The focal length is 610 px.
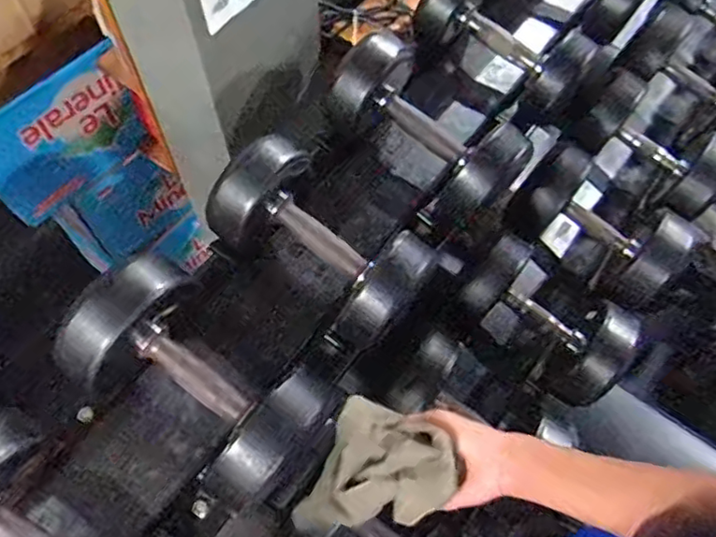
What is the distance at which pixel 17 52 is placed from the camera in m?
1.217

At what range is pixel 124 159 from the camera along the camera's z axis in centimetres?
125.7

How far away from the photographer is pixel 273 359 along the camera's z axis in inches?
28.40

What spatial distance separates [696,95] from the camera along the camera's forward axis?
1263 millimetres

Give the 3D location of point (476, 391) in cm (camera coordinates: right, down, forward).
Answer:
(20.0, 20.7, 102.8)

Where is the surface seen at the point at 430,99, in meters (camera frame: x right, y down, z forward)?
(0.117, -0.275, 0.992)

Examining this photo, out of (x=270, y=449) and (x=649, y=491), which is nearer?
(x=649, y=491)

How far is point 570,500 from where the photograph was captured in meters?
0.531

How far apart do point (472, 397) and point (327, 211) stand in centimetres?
45.8

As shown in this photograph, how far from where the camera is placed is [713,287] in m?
1.690

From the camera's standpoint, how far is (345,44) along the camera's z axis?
1.070 metres

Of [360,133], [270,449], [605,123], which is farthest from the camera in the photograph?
[605,123]

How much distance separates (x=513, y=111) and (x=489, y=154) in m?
0.165

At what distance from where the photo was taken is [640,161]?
1.199 metres

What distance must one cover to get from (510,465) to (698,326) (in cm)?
144.9

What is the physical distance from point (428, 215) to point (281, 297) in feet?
0.780

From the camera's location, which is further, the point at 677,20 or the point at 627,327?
the point at 677,20

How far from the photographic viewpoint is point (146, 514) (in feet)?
2.145

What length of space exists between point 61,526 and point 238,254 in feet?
1.101

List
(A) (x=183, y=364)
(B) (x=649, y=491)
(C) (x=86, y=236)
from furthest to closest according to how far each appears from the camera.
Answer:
1. (C) (x=86, y=236)
2. (A) (x=183, y=364)
3. (B) (x=649, y=491)

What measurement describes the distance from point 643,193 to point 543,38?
442 mm

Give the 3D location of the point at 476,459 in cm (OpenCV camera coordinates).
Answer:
(11.1, 17.8, 56.8)

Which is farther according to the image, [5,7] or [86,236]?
[86,236]
